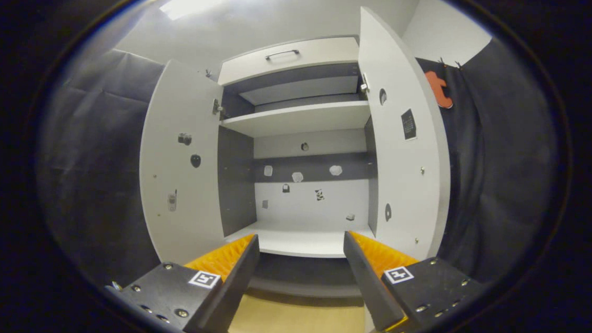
Can you measure the cabinet shelf seen at (297, 243) to point (412, 87) in mm? Answer: 575
Which object has the greater depth, point (412, 87) or the cabinet shelf seen at (297, 243)? Answer: cabinet shelf seen at (297, 243)
What's the range from the camera to point (286, 158) in mm? Answer: 752
Roughly how far is point (312, 156) from point (251, 167) in the actual scene in mm? Answer: 287
